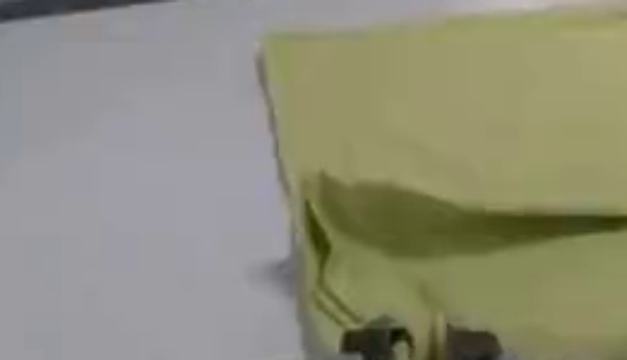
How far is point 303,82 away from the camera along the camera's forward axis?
41.9 cm

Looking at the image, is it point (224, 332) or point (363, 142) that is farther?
point (363, 142)

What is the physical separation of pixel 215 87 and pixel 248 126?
58 mm

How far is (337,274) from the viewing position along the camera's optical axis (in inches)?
10.78

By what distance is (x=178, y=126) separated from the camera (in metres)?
0.40

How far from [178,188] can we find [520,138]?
0.15 m

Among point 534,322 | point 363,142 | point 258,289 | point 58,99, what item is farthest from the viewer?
point 58,99

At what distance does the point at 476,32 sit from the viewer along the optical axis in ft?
1.53

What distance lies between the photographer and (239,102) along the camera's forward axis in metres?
0.42

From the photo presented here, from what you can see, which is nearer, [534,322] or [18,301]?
[534,322]

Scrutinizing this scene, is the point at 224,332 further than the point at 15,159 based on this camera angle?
No

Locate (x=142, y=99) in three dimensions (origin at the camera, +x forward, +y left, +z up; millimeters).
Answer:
(433, 91, 44)

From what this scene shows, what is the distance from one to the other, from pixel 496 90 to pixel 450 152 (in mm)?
73

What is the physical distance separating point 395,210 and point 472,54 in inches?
7.22

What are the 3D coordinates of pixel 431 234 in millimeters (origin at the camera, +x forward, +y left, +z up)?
(283, -42, -19)

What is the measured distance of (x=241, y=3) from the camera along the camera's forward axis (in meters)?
0.57

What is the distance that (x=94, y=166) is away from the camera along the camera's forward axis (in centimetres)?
37.1

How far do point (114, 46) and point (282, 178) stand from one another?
226 mm

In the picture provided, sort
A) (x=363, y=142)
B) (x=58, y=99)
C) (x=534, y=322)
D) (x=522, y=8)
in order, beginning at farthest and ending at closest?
(x=522, y=8) → (x=58, y=99) → (x=363, y=142) → (x=534, y=322)

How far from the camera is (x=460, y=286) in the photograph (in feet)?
0.87

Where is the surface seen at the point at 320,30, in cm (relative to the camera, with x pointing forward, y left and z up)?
(49.0, -0.5, 9.3)

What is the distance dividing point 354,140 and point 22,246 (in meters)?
0.14

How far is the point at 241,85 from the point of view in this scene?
43.8cm
